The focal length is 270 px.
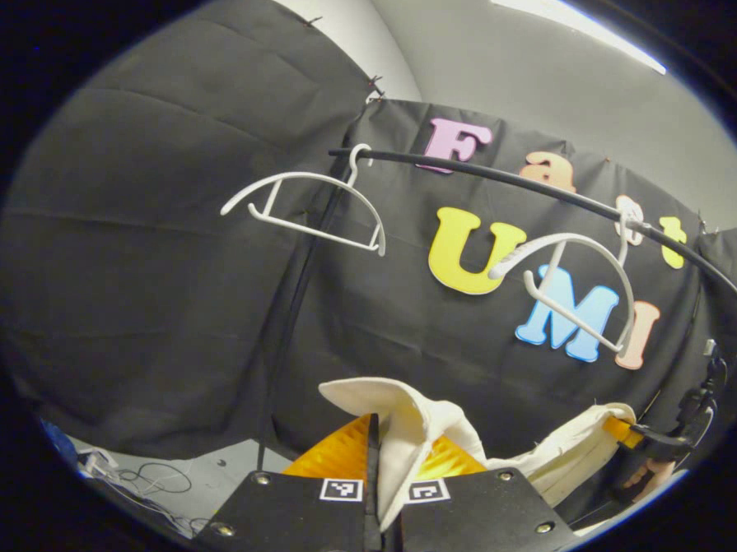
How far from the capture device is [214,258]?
753 mm

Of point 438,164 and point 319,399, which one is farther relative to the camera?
point 319,399

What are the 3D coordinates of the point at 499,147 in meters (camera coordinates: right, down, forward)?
(0.556, -0.640, 0.912)

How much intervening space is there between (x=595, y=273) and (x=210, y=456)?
1.930 metres

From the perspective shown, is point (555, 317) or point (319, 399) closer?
point (555, 317)

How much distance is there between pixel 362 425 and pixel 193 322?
0.862 meters

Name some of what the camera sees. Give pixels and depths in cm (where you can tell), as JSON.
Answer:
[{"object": "pale floor", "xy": [160, 477]}, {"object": "black rail", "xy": [514, 181], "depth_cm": 33.4}, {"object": "cream garment", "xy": [416, 431], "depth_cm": 9.7}]

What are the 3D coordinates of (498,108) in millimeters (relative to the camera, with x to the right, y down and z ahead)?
(1269, -1942, 1886)

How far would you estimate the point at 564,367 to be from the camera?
2.214ft

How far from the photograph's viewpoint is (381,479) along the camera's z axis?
0.235 feet

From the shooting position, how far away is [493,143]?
36.23 inches

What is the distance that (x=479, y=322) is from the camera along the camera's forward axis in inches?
31.32

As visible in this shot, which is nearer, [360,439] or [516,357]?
[360,439]

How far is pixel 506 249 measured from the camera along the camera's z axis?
0.811 metres

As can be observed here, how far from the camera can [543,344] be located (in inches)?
27.98

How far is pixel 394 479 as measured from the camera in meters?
0.070

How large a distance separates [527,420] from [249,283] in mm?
1176

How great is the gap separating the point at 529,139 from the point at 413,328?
3.545 ft
